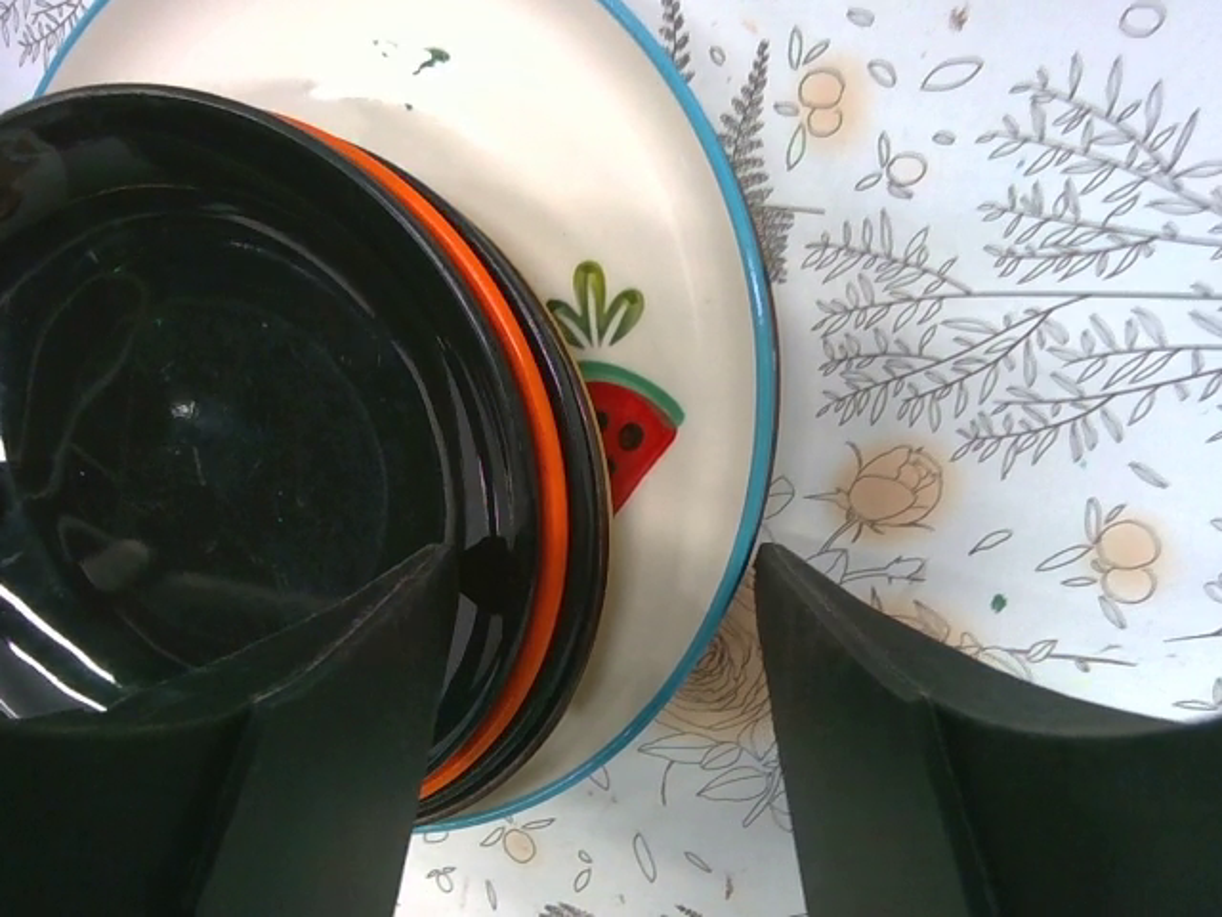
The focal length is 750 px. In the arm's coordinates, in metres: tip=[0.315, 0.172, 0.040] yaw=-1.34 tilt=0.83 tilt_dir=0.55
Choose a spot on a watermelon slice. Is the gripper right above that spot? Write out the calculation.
Watermelon slice: at (638, 415)
Going straight down, the gripper lands at: (604, 563)
Gap right in the image ~ 0.005 m
Gap up in the image ~ 0.030 m
Image right, in the arm's axes = (cos(yaw), sin(yaw)) = (cos(-1.34), sin(-1.34)) = (0.229, -0.973)
Image up, in the arm's axes = (-sin(yaw), cos(yaw)) = (0.973, 0.229)
Move = gap right * image right + gap up * image up = 0.005 * (0.229, -0.973) + 0.030 * (0.973, 0.229) = (0.030, 0.002) m
Goal = tip + move = (0.315, 0.172) + (0.030, 0.002) = (0.345, 0.174) m
Length of the move = sqrt(0.030**2 + 0.002**2) = 0.030 m
Lined up (within 0.02 m)? 0.030 >= 0.02, so no
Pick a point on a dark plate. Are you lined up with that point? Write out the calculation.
Dark plate: at (569, 648)
Going straight down, the gripper lands at: (604, 563)
Gap right in the image ~ -0.005 m
Gap up in the image ~ -0.016 m
Image right, in the arm's axes = (cos(yaw), sin(yaw)) = (cos(-1.34), sin(-1.34)) = (0.229, -0.973)
Image up, in the arm's axes = (-sin(yaw), cos(yaw)) = (0.973, 0.229)
Move = gap right * image right + gap up * image up = -0.005 * (0.229, -0.973) + (-0.016) * (0.973, 0.229) = (-0.017, 0.001) m
Goal = tip + move = (0.315, 0.172) + (-0.017, 0.001) = (0.298, 0.173) m
Length of the move = sqrt((-0.017)**2 + 0.001**2) = 0.017 m
Lined up (within 0.02 m)? 0.017 < 0.02, so yes
